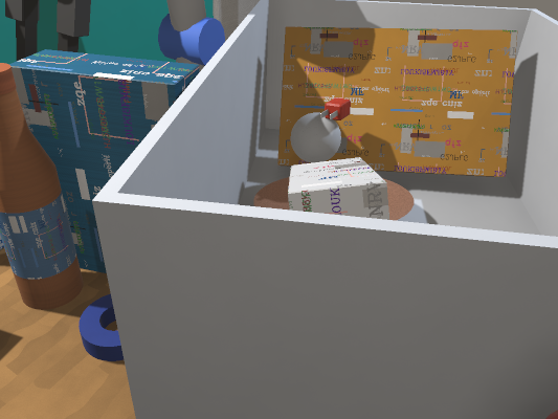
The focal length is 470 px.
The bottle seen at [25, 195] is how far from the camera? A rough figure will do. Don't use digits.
Thirty-nine centimetres.
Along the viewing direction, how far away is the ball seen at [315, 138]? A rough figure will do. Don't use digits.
Sixty centimetres.
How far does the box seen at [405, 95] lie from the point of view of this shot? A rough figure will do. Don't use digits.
Sixty-five centimetres.
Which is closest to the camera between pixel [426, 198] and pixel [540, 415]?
Pixel [540, 415].
